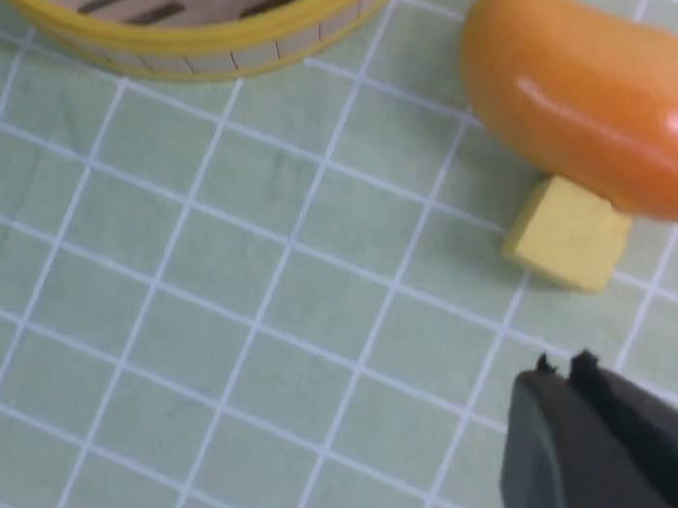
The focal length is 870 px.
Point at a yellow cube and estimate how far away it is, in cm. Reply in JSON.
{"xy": [567, 240], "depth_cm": 34.3}
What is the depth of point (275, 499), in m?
0.39
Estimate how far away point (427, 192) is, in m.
0.38
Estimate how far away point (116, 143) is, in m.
0.40
